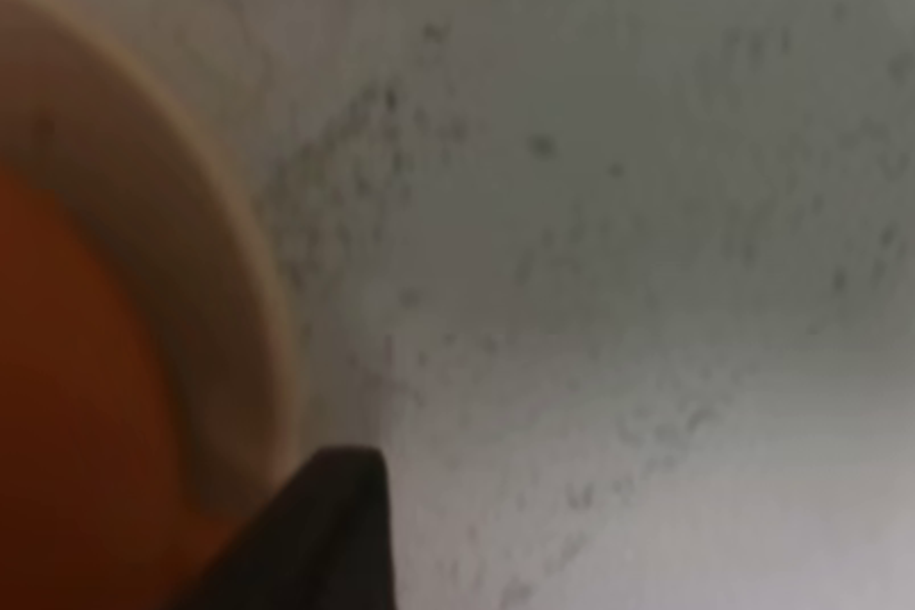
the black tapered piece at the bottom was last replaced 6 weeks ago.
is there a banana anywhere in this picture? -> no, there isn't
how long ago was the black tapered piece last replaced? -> 6 weeks ago
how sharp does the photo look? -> it's pretty blurry, with soft edges and little fine detail.
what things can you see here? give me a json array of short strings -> ["orange area with a curved beige rim", "black tapered piece", "pale surface with dark specks"]
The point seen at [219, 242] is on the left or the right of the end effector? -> It's left for the point seen at [219, 242].
